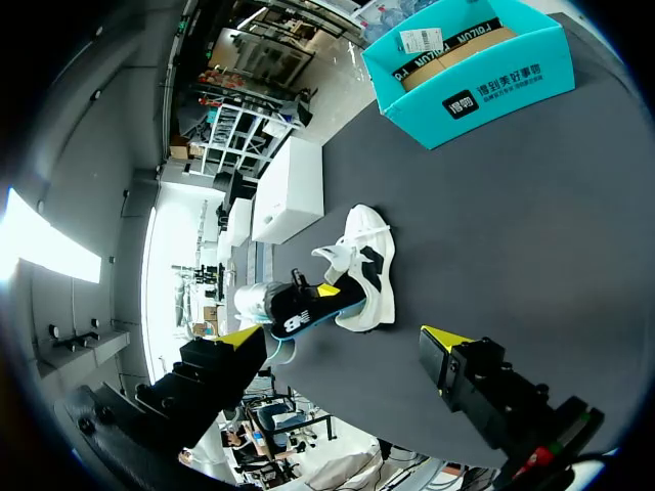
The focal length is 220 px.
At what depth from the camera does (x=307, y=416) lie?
1971 millimetres

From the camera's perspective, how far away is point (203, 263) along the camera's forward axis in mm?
3612

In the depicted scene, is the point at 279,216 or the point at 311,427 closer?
the point at 279,216

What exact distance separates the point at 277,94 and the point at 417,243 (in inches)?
146.87

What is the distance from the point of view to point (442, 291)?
1.189 ft

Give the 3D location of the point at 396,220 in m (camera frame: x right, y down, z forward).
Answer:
(0.120, -0.070, 0.467)

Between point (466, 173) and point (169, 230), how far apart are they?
514.2 centimetres

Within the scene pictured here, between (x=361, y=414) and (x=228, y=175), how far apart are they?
16.189 ft

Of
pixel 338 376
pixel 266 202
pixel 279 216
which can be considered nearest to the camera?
pixel 338 376

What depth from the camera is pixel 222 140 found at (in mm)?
3128

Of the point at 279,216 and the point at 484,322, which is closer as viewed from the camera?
the point at 484,322

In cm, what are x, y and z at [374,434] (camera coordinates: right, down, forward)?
(8.4, 49.3, 42.0)

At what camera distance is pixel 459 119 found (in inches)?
11.78

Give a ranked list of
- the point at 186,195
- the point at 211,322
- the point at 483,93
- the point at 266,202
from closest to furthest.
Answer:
the point at 483,93 → the point at 266,202 → the point at 211,322 → the point at 186,195

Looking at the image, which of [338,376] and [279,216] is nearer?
[338,376]

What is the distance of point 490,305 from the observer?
0.938ft

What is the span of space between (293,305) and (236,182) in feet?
11.851

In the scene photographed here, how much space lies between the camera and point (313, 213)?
68.0cm

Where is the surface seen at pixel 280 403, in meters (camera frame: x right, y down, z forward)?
(-0.831, 2.033, 2.267)

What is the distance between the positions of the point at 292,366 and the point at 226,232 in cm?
208.2

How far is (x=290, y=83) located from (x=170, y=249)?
15.296ft

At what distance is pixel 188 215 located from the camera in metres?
3.883

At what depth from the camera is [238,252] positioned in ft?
6.056
